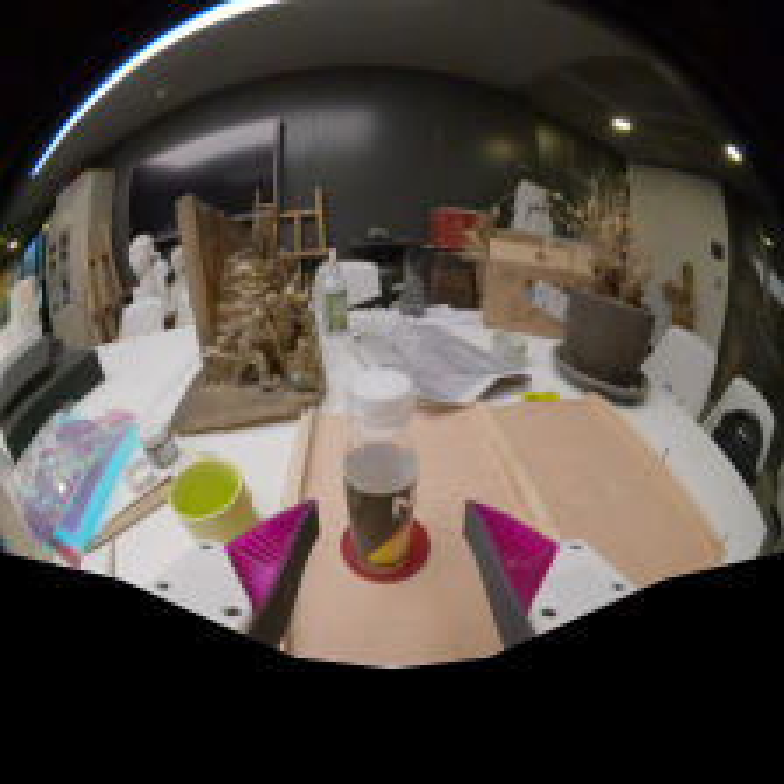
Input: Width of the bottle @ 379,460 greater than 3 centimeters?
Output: Yes
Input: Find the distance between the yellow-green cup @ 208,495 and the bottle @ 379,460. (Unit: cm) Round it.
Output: 21 centimeters
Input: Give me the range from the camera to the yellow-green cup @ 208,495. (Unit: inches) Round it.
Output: 10 inches
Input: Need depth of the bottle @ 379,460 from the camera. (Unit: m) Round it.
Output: 0.18 meters
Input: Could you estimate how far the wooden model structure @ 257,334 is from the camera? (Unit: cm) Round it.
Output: 45 centimeters
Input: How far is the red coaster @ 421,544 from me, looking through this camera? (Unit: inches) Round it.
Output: 11 inches
